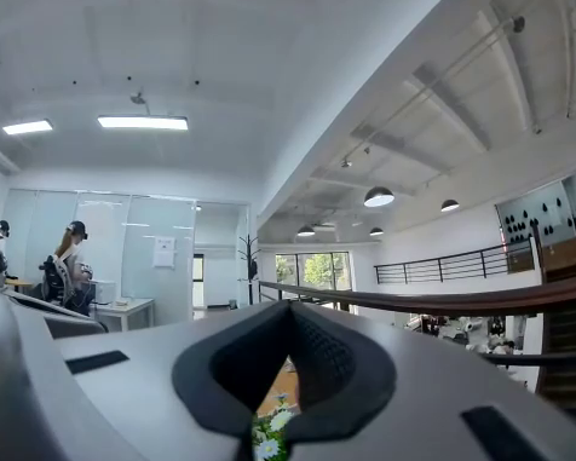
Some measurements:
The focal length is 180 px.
Quick one: the surface at (x=197, y=142) nearer the lens than the surface at (x=363, y=301)?
No.
Give the depth of the surface at (x=240, y=70) relative to the camera. Use meters. No need to be exact. Number only.
2.0
So how far away from us is the surface at (x=338, y=78) in this picture? Use meters. No need to be exact. Number only.
1.1
Seen from the camera, which is farther off, the surface at (x=301, y=121) or the surface at (x=422, y=126)?
surface at (x=422, y=126)
Please determine how far apart the surface at (x=240, y=70) and the surface at (x=301, y=121) are. Use meters. No need to be exact. Number only.
1.4
Not the pixel distance, the real one: how far is the surface at (x=197, y=142) from the surface at (x=422, y=126)? Use meters. No need to be exact. Number only.
4.6
